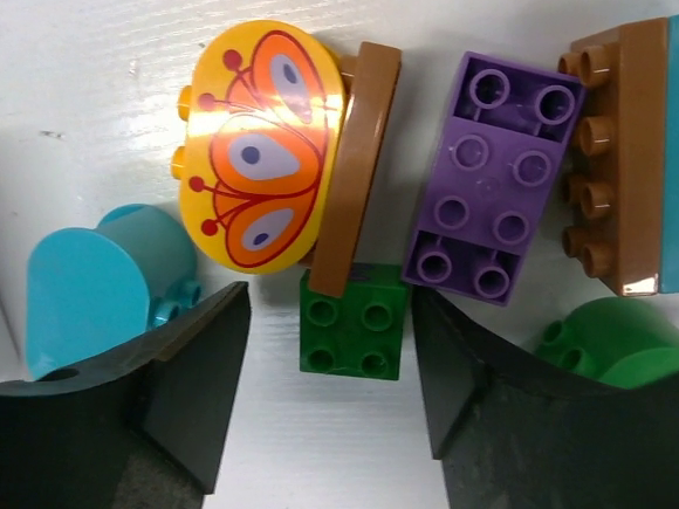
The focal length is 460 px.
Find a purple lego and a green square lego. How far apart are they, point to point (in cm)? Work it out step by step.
Purple lego: pixel (489, 176), depth ≈ 12.0 cm
Green square lego: pixel (352, 322), depth ≈ 13.5 cm
Gap across the image ≈ 5.4 cm
Depth gap = 13.5 - 12.0 = 1.5 cm
Distance = √(gap across the image² + depth gap²) = √(5.4² + 1.5²) = 5.6 cm
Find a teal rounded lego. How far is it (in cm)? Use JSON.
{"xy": [97, 281], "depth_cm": 12.9}
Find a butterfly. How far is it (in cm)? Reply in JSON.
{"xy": [261, 146], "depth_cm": 11.3}
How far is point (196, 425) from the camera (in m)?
0.099
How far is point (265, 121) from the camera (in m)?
0.112
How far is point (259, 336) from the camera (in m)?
0.164
